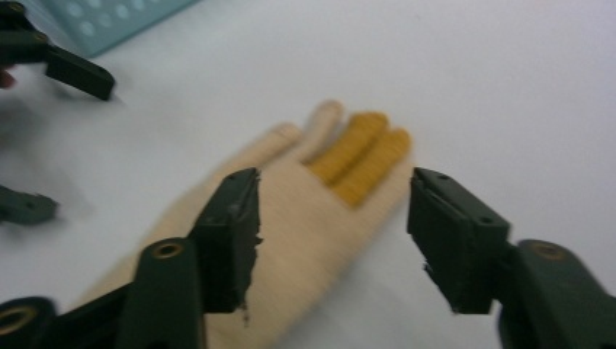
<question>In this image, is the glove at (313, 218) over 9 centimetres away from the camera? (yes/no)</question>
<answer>Yes</answer>
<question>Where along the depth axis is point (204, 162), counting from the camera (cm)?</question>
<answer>19.3</answer>
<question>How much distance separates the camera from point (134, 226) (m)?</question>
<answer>0.173</answer>
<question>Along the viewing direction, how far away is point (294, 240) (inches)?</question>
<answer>5.6</answer>
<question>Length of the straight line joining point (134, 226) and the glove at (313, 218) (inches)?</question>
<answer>4.0</answer>
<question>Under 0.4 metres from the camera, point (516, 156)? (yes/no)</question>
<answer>Yes</answer>
